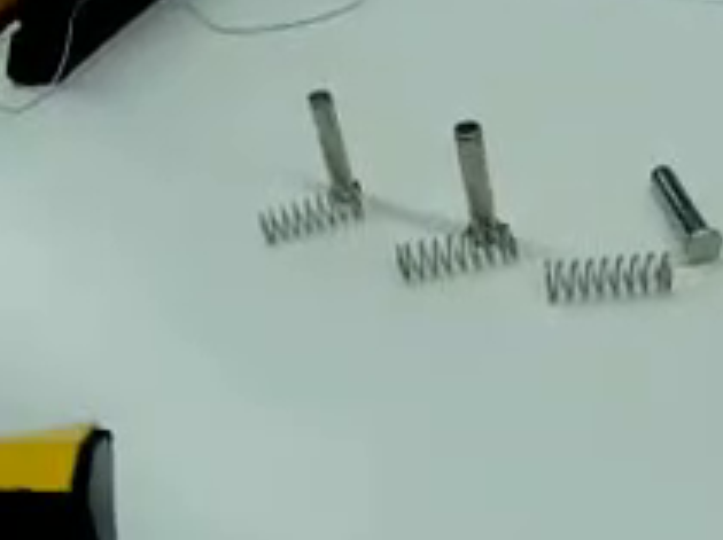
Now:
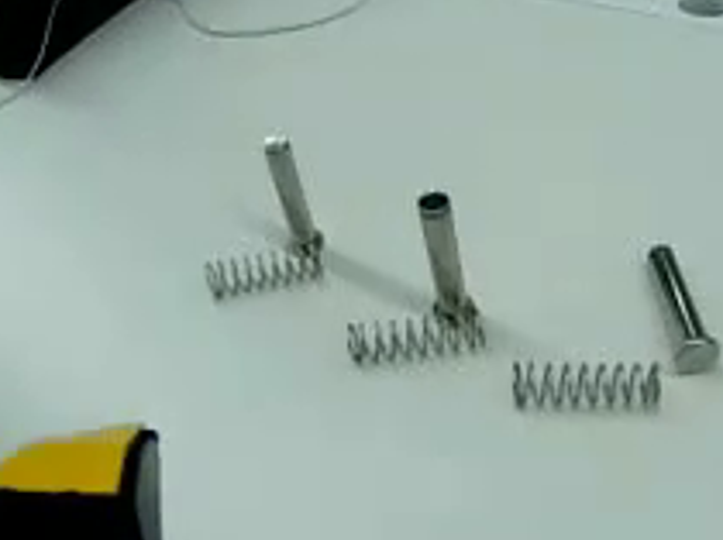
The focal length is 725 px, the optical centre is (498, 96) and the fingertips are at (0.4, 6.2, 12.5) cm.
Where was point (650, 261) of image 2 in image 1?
[653, 181]
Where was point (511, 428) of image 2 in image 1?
[544, 320]
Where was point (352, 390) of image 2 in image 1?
[400, 301]
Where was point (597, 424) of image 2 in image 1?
[620, 310]
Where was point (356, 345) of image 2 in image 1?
[404, 262]
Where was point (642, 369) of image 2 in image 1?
[655, 257]
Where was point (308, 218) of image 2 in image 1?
[347, 165]
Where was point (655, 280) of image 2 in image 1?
[659, 194]
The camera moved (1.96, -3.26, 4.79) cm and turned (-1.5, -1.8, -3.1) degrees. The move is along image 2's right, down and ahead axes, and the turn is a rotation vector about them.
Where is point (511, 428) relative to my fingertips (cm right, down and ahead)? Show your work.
Same point in image 1: (544, 320)
Lens distortion: too large to triangulate
Depth by eye ≈ 23.0 cm
Right of the camera ≈ 0.4 cm
Down from the camera ≈ 11.4 cm
Offset = (right, down, depth) − fingertips = (0.4, 11.4, 23.0) − (0.4, 6.2, 12.5) = (0.0, 5.2, 10.5) cm
Between the fingers? no
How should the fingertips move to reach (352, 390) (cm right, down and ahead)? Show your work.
Same point in image 1: (400, 301)
Lens distortion: too large to triangulate
Depth by eye ≈ 24.9 cm
Right of the camera ≈ -5.4 cm
Down from the camera ≈ 10.9 cm
Offset = (right, down, depth) − fingertips = (-5.4, 10.9, 24.9) − (0.4, 6.2, 12.5) = (-5.8, 4.7, 12.4) cm
Between the fingers? no
